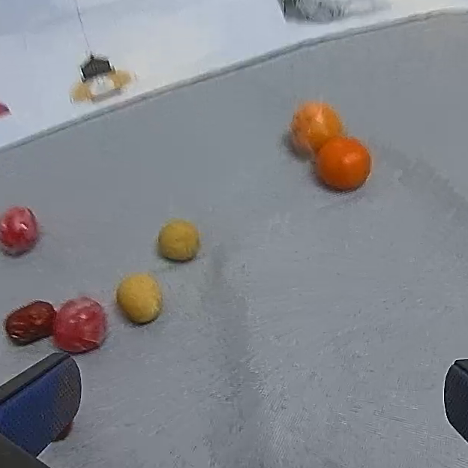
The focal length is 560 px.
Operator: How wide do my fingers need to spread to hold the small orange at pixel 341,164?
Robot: 1.5in
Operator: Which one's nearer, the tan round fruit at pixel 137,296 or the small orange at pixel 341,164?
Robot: The tan round fruit
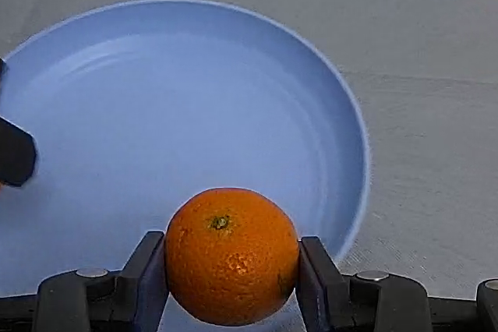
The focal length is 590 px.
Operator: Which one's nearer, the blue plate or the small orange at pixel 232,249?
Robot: The small orange
